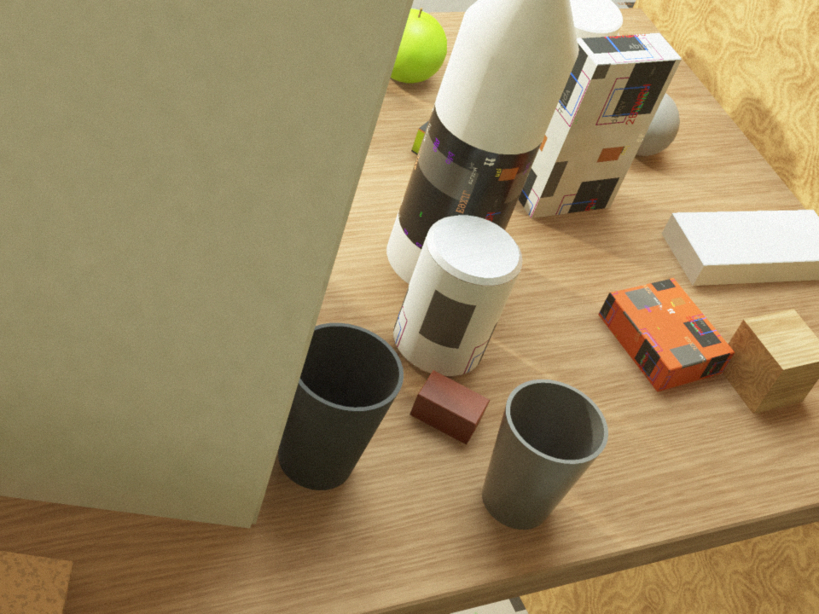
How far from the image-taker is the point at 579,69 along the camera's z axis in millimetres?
1108

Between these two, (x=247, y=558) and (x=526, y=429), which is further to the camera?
(x=526, y=429)

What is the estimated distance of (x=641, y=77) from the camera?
1123mm

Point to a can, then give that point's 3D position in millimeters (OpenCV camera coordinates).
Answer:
(456, 295), at (35, -8, 974)

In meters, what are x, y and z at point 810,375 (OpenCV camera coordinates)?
(0.329, 0.056, 1.095)

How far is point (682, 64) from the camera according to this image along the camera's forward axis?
1461 millimetres

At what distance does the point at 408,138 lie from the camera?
4.072 ft

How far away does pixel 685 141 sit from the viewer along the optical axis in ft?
4.448

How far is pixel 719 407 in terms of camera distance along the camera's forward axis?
1.096m

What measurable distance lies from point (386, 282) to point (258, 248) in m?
0.388

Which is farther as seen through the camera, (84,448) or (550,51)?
(550,51)

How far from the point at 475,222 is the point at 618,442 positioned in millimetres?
206

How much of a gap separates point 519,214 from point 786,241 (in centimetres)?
25.1

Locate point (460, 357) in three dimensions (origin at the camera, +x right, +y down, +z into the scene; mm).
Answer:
(39, 39, 1021)

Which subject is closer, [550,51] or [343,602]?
[343,602]

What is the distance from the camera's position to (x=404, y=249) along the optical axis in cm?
109.0

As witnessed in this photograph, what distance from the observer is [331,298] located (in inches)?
42.08

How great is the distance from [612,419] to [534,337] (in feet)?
0.316
